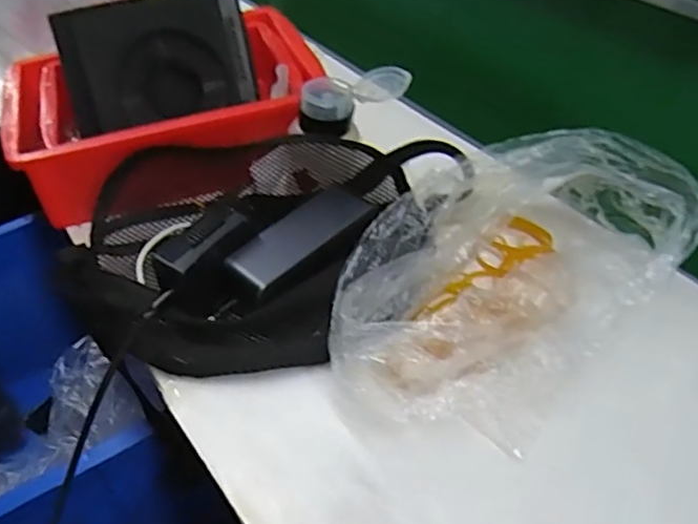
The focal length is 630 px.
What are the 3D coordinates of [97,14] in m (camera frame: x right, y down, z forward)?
(-0.230, -0.226, 0.556)

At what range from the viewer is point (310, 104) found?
1.621 feet

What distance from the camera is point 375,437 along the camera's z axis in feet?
1.339

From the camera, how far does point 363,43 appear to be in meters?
1.628

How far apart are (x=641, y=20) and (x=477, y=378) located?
1.684 m

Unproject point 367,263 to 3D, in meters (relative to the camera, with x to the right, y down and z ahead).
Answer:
(0.013, 0.001, 0.456)

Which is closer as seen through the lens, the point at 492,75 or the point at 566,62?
the point at 566,62

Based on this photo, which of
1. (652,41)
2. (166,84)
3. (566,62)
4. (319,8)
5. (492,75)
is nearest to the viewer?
(166,84)

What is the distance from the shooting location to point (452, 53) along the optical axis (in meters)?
2.237

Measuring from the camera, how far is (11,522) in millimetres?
548

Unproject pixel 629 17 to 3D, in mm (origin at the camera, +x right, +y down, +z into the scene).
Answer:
(756, -663, 1781)

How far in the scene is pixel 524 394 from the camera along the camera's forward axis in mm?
406

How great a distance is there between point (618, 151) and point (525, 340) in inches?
6.10

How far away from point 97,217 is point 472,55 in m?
1.934

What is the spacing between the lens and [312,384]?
42.9 centimetres

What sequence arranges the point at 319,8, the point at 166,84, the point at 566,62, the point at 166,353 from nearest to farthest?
the point at 166,353 → the point at 166,84 → the point at 319,8 → the point at 566,62

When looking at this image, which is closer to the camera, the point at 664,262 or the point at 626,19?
the point at 664,262

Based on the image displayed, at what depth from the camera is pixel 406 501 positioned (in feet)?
1.278

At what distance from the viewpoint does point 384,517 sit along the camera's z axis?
1.253ft

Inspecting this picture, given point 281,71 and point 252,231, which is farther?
point 281,71

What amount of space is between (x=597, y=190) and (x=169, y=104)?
0.377 metres

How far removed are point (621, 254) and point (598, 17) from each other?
5.438 ft

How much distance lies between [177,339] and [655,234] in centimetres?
33.9
